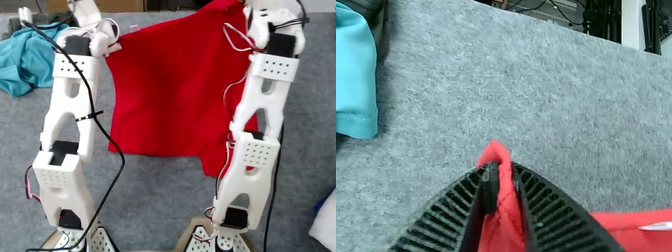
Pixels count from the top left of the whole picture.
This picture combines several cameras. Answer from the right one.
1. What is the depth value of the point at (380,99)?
261 millimeters
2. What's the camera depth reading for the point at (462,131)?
267 millimeters
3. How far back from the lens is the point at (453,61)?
285 millimeters
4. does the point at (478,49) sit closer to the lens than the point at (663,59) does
yes
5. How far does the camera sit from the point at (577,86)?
305 millimeters
